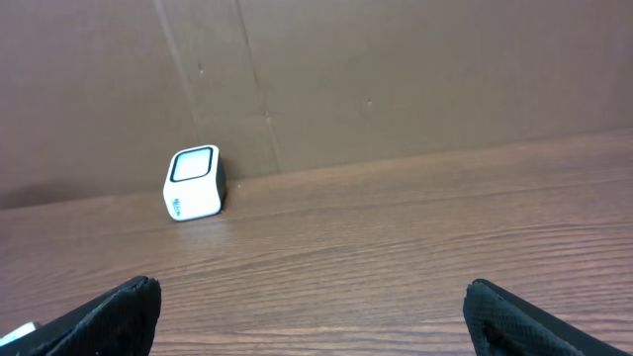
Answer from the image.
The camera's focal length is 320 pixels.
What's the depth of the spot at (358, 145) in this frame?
622 millimetres
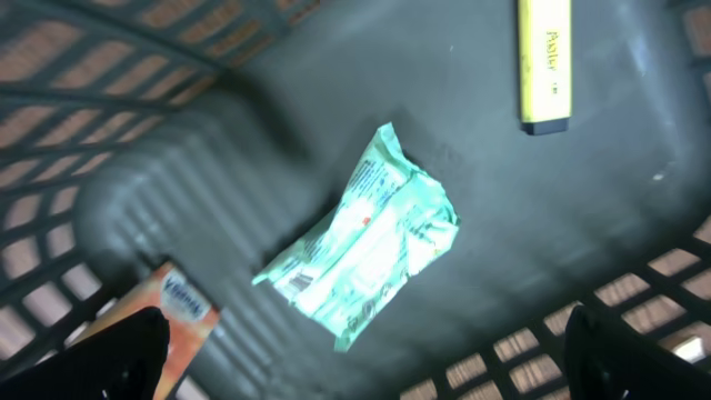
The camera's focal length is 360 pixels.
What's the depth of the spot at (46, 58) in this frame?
101 millimetres
